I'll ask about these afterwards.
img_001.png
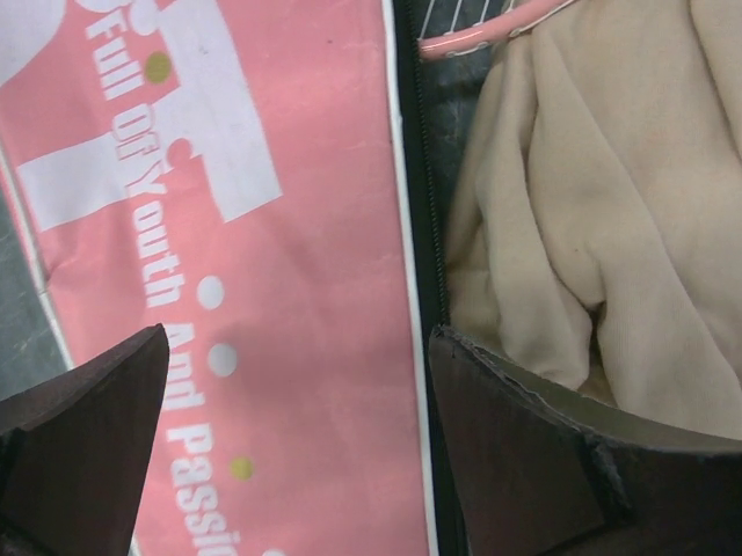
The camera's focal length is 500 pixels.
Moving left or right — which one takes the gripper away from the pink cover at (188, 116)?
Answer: Right.
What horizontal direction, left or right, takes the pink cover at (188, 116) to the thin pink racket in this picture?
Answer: Right.
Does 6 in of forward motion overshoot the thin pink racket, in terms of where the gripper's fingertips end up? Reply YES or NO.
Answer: YES.
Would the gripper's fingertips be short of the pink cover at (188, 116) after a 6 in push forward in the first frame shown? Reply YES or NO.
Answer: NO.
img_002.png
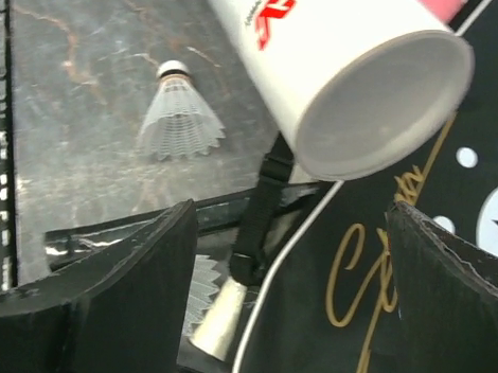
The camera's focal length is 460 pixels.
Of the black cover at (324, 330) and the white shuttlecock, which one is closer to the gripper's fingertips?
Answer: The black cover.
